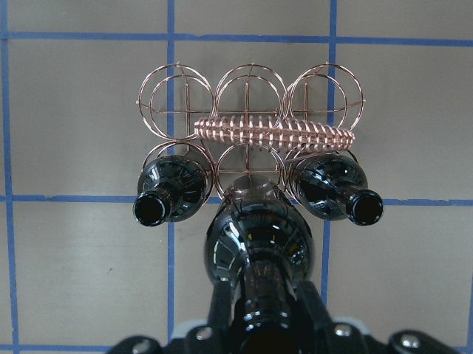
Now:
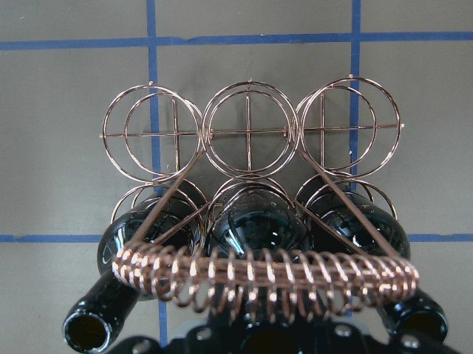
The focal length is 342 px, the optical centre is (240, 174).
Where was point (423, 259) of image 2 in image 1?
[386, 219]
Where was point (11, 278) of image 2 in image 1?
[40, 233]
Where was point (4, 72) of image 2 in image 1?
[45, 57]
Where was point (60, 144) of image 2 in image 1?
[90, 118]
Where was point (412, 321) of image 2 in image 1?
[362, 204]
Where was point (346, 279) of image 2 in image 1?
[317, 133]
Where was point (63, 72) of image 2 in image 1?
[96, 59]
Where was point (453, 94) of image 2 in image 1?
[408, 86]
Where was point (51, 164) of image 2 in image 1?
[81, 135]
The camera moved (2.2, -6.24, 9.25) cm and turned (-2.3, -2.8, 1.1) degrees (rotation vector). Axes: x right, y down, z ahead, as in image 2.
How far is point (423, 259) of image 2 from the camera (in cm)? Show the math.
In image 1: (386, 219)
Lens distortion: small
Corrected for the turn = (386, 219) rotated by (2.3, 2.8, -1.1) degrees = (406, 203)
Shift in y = 203 - 259 = -56 px
Pixels from centre = 203 - 174 = 29 px
Depth = (focal length · move down - pixels from centre · move ahead) / shift = (342 · (-6.24) - 29 · 9.25) / (-56) = (-2134.08 - 268.25) / (-56) = -2402.33 / (-56) = 42.9 cm
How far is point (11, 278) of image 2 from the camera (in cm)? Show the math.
In image 1: (40, 233)
Lens distortion: small
Corrected for the turn = (40, 233) rotated by (2.3, 2.8, -1.1) degrees = (64, 221)
Shift in y = 221 - 278 = -57 px
Pixels from centre = 221 - 174 = 47 px
Depth = (focal length · move down - pixels from centre · move ahead) / shift = (342 · (-6.24) - 47 · 9.25) / (-57) = (-2134.08 - 434.75) / (-57) = -2568.83 / (-57) = 45.1 cm
